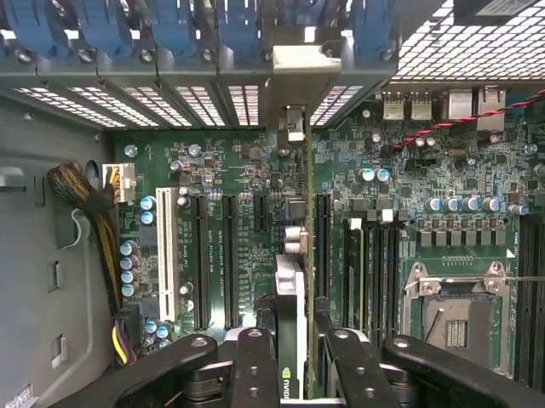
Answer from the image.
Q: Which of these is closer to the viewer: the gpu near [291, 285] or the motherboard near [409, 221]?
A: the gpu
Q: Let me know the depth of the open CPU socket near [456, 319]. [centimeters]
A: about 23.1 centimeters
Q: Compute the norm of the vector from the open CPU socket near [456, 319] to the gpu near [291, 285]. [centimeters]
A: about 15.9 centimeters
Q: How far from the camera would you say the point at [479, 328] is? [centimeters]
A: about 23.3 centimeters
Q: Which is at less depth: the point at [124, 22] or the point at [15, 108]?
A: the point at [124, 22]
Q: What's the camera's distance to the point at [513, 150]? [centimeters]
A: about 22.9 centimeters
